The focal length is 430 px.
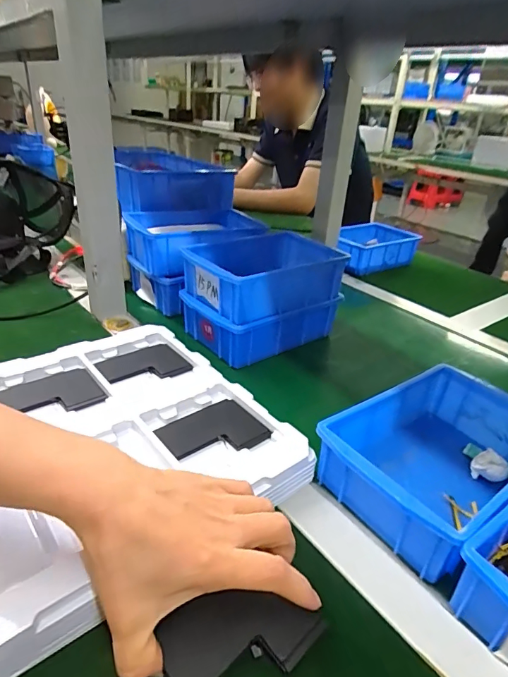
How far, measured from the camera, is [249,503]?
0.951 feet

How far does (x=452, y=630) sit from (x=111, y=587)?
22.3cm

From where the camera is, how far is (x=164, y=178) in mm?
715

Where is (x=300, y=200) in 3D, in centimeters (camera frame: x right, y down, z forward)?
(14.2, -41.8, 129.7)

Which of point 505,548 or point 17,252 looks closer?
point 505,548

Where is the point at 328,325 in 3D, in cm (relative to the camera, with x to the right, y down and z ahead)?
(10.7, -1.9, 61.4)

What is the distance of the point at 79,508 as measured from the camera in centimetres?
23.1

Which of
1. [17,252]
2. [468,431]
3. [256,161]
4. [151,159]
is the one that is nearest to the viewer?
[468,431]

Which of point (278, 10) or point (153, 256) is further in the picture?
point (278, 10)

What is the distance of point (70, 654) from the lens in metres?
0.256

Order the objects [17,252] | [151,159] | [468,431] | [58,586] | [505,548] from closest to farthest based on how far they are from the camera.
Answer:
[58,586] → [505,548] → [468,431] → [17,252] → [151,159]

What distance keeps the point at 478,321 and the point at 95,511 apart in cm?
72.2

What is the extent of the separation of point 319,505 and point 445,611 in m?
0.114

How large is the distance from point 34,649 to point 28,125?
2.553m

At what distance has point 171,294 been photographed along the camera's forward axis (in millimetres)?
630

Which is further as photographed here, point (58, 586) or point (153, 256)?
point (153, 256)

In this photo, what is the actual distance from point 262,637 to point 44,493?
15.5 centimetres

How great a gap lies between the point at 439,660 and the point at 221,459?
202 mm

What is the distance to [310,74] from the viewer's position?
1.257 meters

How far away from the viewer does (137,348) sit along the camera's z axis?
513mm

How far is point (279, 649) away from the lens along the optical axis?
25.6 cm

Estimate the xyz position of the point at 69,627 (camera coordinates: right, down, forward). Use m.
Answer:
(-0.110, 0.172, 0.254)

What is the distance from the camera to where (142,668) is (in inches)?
8.96
